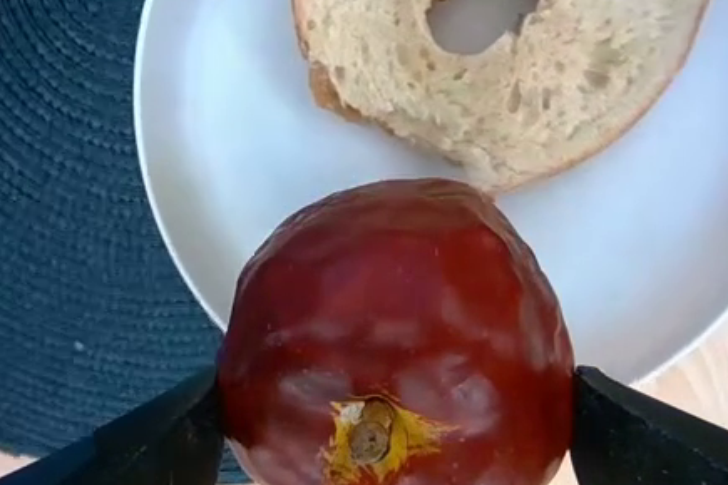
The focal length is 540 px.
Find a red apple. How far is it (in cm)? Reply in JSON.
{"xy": [395, 357], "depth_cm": 8.4}
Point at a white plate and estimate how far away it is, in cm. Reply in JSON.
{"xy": [705, 239], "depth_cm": 16.1}
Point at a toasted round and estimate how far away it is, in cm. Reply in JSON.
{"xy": [519, 72], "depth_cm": 13.9}
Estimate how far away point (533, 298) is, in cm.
9.3
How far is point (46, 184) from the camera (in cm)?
18.6
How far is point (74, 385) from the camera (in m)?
0.208
